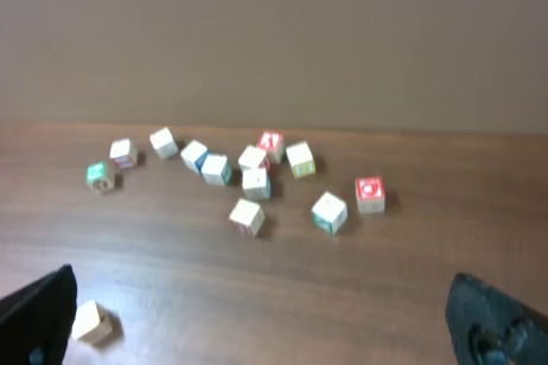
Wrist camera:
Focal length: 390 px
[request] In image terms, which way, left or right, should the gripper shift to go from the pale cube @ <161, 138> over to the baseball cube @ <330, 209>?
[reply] right
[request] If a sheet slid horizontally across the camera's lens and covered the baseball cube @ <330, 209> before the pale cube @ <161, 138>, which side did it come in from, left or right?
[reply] right
